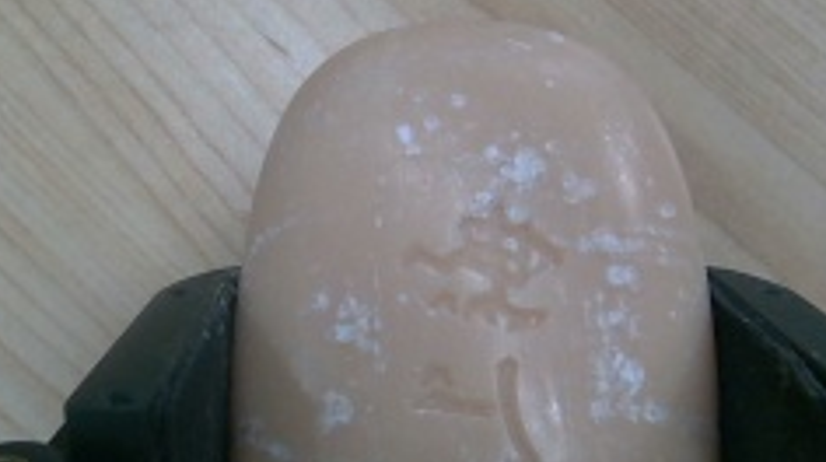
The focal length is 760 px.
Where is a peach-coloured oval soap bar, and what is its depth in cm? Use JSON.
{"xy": [477, 439], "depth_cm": 7.4}
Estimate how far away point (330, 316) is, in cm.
7.8
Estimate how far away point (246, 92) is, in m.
0.133
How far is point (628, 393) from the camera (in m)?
0.076
